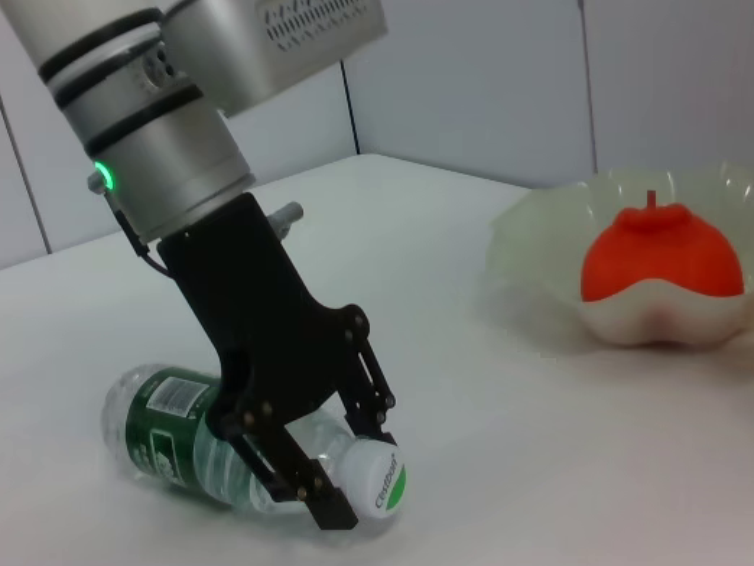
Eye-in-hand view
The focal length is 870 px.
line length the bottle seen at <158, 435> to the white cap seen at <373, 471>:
11 cm.
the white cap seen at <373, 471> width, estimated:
3 cm.
